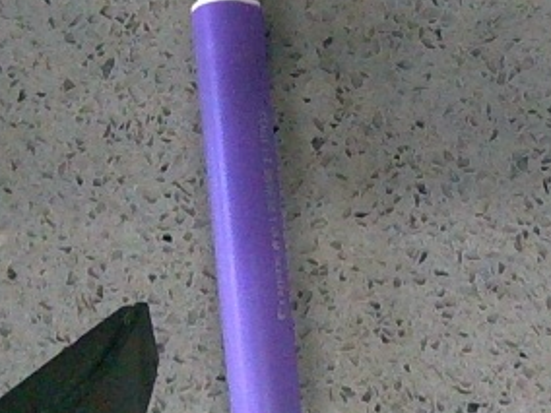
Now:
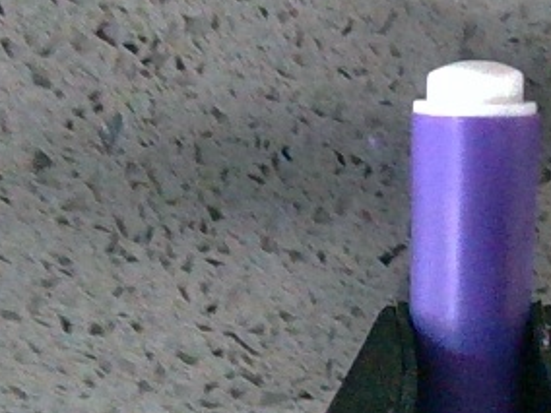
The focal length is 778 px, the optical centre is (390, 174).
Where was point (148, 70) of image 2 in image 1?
[130, 31]
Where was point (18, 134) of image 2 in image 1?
[56, 70]
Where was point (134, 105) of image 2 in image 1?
[122, 51]
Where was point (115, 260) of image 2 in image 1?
[109, 141]
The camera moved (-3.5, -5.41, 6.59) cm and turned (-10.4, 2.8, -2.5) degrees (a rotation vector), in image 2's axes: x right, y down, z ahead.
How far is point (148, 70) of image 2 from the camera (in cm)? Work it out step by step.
Same point in image 1: (130, 31)
Lens distortion: small
Without the rotation = (130, 31) rotated by (10.4, -2.8, 2.5) degrees = (82, -139)
Parallax in y = -139 - 70 = -209 px
Pixels from centre = -139 - 174 = -313 px
Depth = (focal length * move down - pixels from centre * move ahead) / parallax = (778 * (-5.41) - (-313) * 6.59) / (-209) = (-4208.98 - (-2062.67)) / (-209) = -2146.31 / (-209) = 10.3 cm
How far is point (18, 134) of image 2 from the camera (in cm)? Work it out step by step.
Same point in image 1: (56, 70)
Lens distortion: small
Without the rotation = (56, 70) rotated by (10.4, -2.8, 2.5) degrees = (2, -100)
Parallax in y = -100 - 134 = -234 px
Pixels from centre = -100 - 174 = -274 px
Depth = (focal length * move down - pixels from centre * move ahead) / parallax = (778 * (-5.41) - (-274) * 6.59) / (-234) = (-4208.98 - (-1805.66)) / (-234) = -2403.32 / (-234) = 10.3 cm
